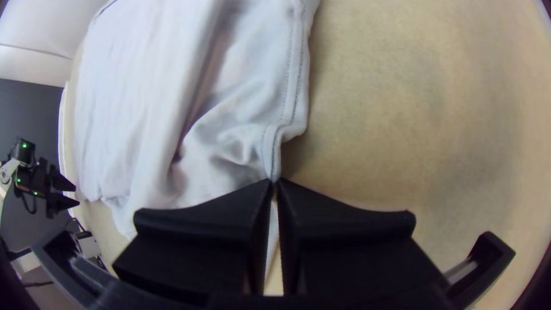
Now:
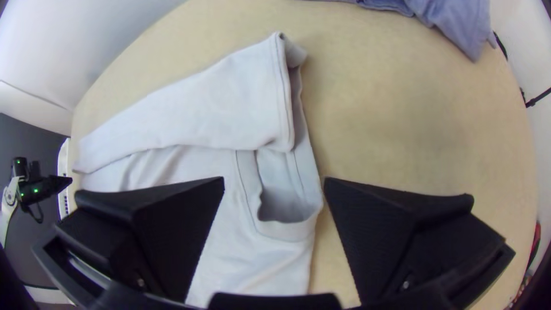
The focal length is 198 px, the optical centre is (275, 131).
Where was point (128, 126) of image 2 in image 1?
[119, 33]
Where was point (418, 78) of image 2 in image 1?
out of view
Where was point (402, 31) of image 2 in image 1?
out of view
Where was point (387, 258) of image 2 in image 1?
on the gripper
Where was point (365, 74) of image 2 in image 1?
out of view
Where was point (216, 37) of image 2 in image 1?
out of view
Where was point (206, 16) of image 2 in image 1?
out of view
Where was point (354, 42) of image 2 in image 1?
out of view
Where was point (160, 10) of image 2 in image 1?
out of view
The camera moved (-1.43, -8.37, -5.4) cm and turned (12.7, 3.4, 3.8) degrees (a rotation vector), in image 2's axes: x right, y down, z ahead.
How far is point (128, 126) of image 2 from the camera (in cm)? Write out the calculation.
Match in image 1: (119, 33)
Lens distortion: too large to triangulate
Depth ≈ 28.3 cm
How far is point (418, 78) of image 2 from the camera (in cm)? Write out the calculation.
Match in image 1: out of view, so can't triangulate
Depth ≈ 16.5 cm
